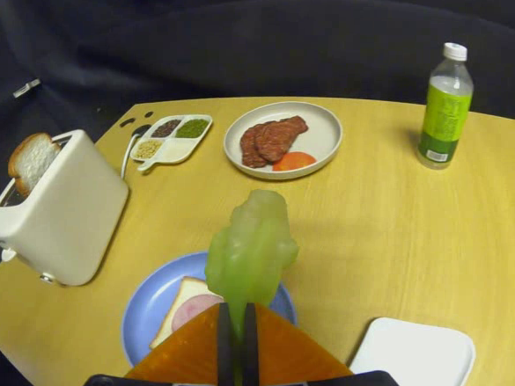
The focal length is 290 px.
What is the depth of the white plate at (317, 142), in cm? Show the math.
Physical size ≈ 20.7 cm
Opposite edges: (224, 140), (341, 140)
Apparent size = 341 - 224 = 117 px
Distance = focal length * physical size / apparent size = 290 * 20.7 / 117 = 51.3 cm
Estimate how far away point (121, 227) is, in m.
0.455
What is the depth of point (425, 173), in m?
0.375
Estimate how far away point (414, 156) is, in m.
0.408
